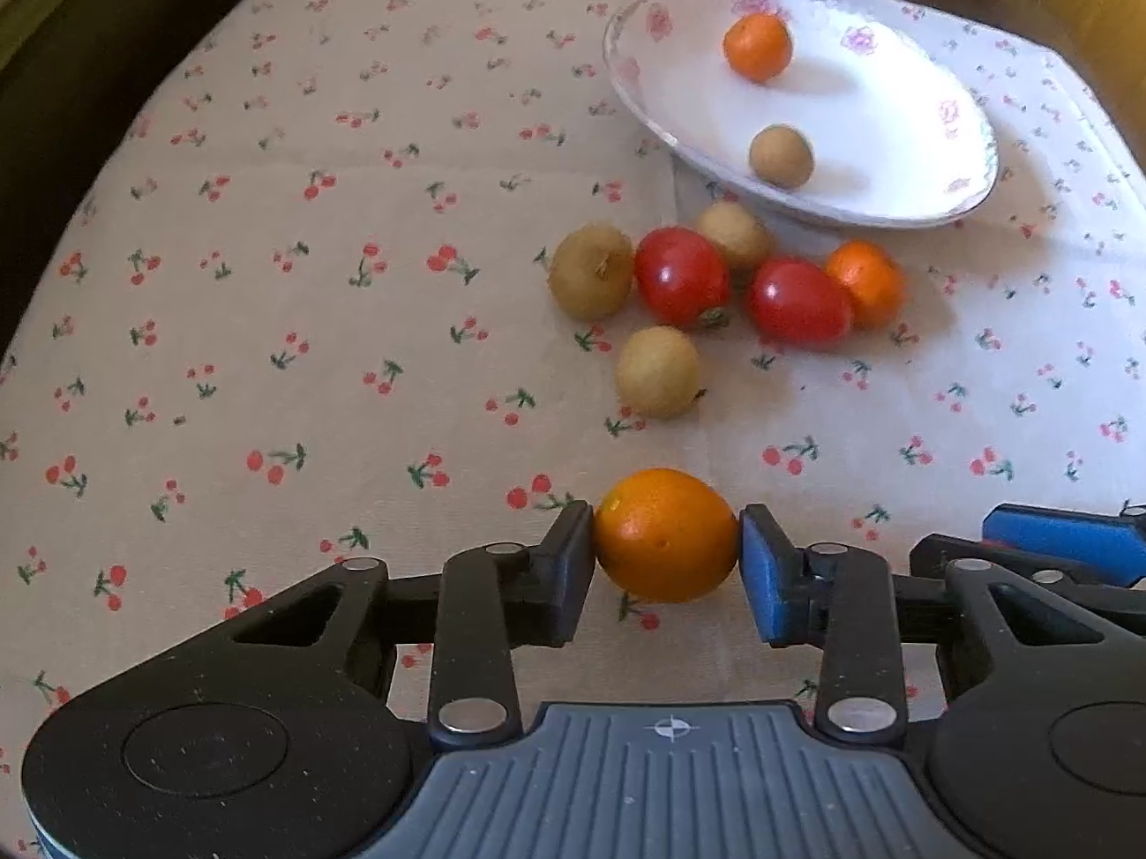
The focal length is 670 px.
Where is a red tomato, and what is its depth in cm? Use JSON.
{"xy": [680, 271], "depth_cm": 20.5}
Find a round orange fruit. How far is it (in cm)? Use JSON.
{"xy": [665, 534], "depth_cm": 14.3}
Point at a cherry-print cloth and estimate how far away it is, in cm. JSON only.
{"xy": [293, 347], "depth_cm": 18.8}
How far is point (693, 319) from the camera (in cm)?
21.1
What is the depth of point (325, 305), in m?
0.197
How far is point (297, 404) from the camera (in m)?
0.179
